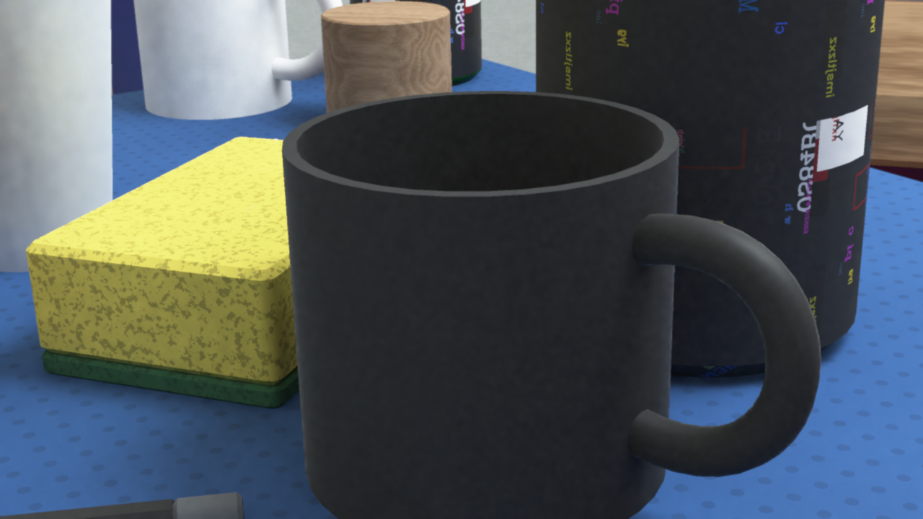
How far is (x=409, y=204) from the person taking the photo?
0.769ft

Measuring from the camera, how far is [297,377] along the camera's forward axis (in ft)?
1.07

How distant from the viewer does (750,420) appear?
24.3cm

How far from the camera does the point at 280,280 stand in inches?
12.26

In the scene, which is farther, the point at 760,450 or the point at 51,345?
the point at 51,345

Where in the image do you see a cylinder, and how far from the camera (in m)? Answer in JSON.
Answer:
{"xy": [385, 52], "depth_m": 0.540}

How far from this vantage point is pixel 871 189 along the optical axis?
1.556 ft

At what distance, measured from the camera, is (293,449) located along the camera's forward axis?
0.986ft

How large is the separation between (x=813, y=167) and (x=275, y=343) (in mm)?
136

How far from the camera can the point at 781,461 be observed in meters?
0.29

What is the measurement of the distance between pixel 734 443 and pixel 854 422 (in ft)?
0.24

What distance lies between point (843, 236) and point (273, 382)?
0.15m

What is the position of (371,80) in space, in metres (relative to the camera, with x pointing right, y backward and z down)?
(-0.038, -0.545, -0.075)

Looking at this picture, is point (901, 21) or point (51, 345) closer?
point (51, 345)

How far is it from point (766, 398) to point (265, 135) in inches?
14.40

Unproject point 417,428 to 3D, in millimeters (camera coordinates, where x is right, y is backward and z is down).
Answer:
(-8, -251, 33)

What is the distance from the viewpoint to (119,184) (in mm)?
501
